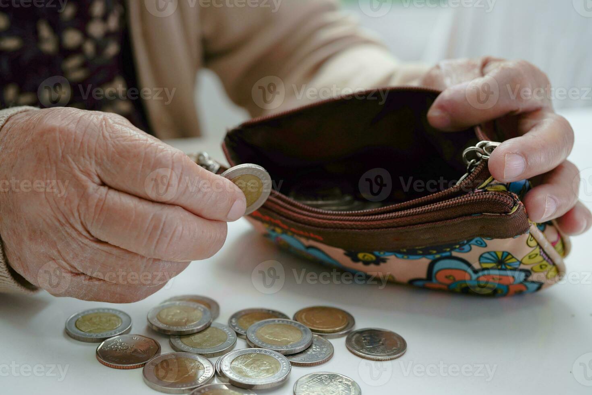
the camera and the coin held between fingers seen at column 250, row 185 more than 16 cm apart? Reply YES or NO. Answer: YES
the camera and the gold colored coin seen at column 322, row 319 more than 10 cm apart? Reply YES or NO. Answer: YES
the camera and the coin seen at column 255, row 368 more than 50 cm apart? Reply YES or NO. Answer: NO
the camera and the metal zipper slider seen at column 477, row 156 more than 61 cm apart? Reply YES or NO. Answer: NO
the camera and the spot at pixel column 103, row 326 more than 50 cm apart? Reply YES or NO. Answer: NO
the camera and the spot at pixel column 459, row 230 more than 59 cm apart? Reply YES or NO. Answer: NO
